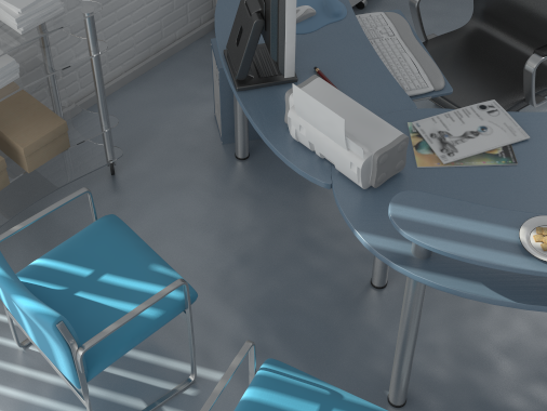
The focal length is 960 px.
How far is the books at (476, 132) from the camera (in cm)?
300.1
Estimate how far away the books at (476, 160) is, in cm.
296.6
